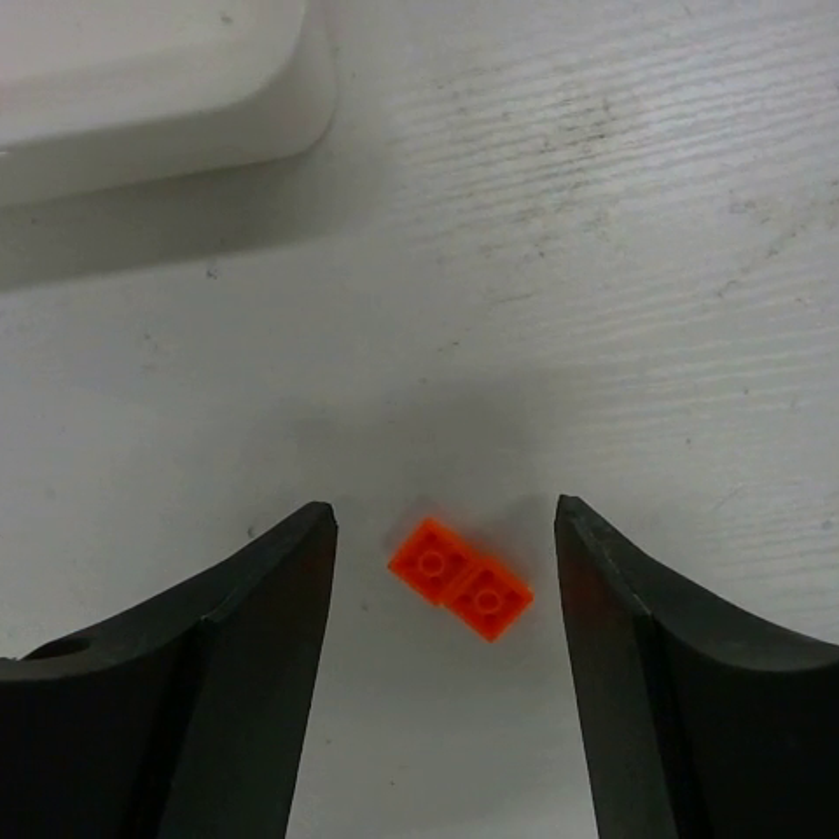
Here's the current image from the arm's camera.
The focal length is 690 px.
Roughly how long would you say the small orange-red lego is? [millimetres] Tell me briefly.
My estimate is 33 mm.
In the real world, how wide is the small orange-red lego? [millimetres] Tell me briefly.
My estimate is 15 mm.
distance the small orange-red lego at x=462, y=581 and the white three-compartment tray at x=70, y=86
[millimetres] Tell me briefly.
Looks like 144 mm.
